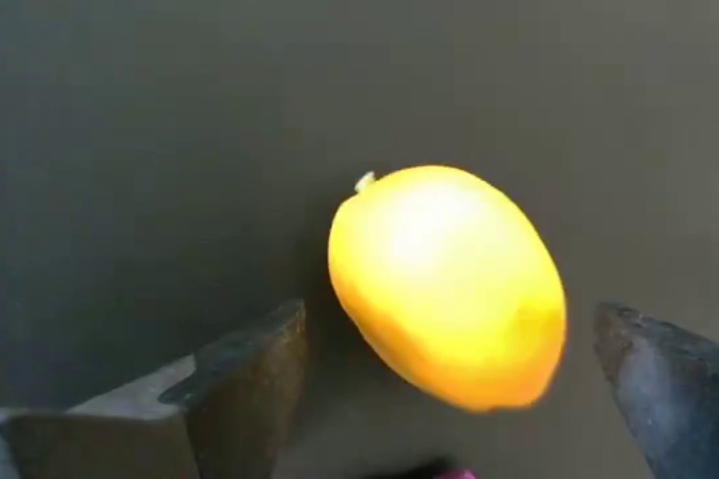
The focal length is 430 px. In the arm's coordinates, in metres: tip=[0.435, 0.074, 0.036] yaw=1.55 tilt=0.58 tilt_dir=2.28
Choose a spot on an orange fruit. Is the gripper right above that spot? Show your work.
Orange fruit: at (446, 285)
Spot straight below the gripper: (455, 319)
Error right in the picture ≈ -0.006 m
Error up in the picture ≈ 0.010 m
Picture right, in the arm's axes = (cos(yaw), sin(yaw)) = (cos(1.55), sin(1.55)) = (0.021, 1.000)
Picture up, in the arm's axes = (-sin(yaw), cos(yaw)) = (-1.000, 0.021)
Move = error right × picture right + error up × picture up = -0.006 × (0.021, 1.000) + 0.010 × (-1.000, 0.021) = (-0.010, -0.006) m
New position = tip + move = (0.435, 0.074) + (-0.010, -0.006) = (0.425, 0.068) m
Length of the move = √((-0.010)² + (-0.006)²) = 0.012 m
Lined up (within 0.02 m)? 0.012 < 0.02, so yes
